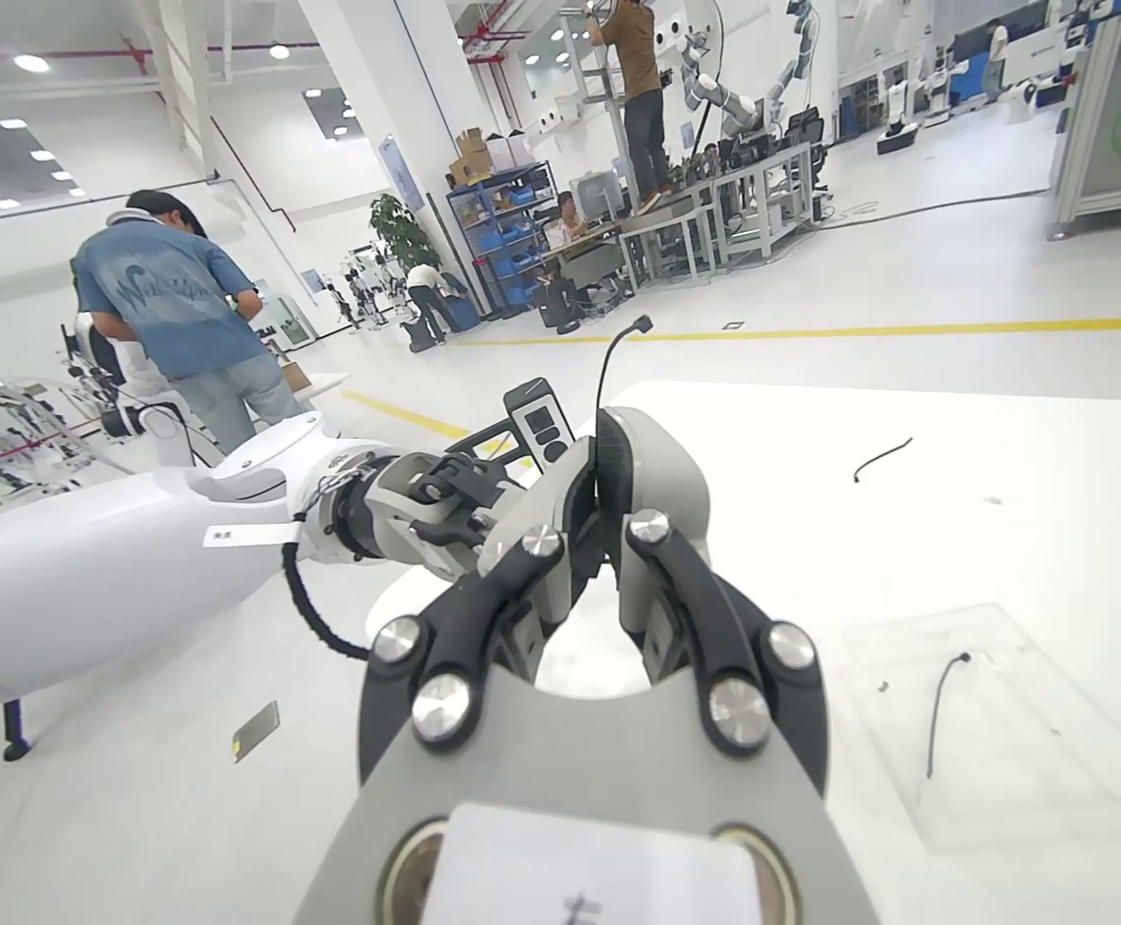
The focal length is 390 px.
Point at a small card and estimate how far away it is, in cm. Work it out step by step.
Pixel: (508, 865)
Edge pixels: (437, 864), (752, 864)
Span in pixels = 752 - 437 = 315 px
Physical span ~ 3.5 cm
Depth = focal length * physical span / span in pixels = 390 * 3.5 / 315 = 4.3 cm
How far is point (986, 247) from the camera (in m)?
2.431
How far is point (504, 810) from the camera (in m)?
0.048
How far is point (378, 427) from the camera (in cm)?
314.2
